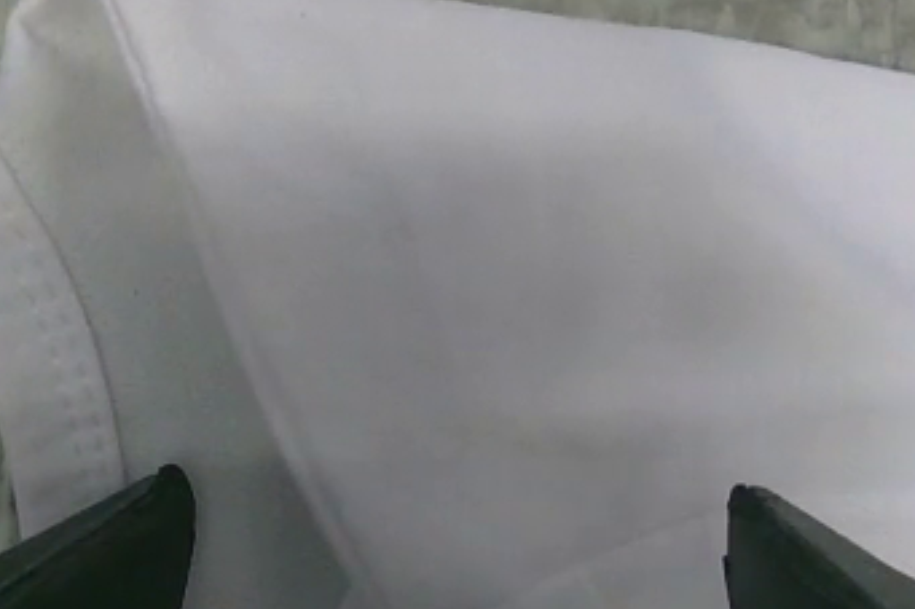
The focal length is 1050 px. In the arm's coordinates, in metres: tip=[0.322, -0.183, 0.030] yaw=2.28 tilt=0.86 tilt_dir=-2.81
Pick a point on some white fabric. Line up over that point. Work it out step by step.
White fabric: at (465, 291)
Where the gripper would land: (421, 485)
Error right in the image ~ 0.006 m
Error up in the image ~ 0.030 m
Image right, in the arm's axes = (cos(yaw), sin(yaw)) = (cos(2.28), sin(2.28)) = (-0.651, 0.759)
Image up, in the arm's axes = (-sin(yaw), cos(yaw)) = (-0.759, -0.651)
Move = error right * image right + error up * image up = 0.006 * (-0.651, 0.759) + 0.030 * (-0.759, -0.651) = (-0.027, -0.015) m
New position = tip + move = (0.322, -0.183) + (-0.027, -0.015) = (0.295, -0.198) m
Length of the move = sqrt((-0.027)**2 + (-0.015)**2) = 0.031 m
Already lined up (within 0.02 m)? 0.031 >= 0.02, so no
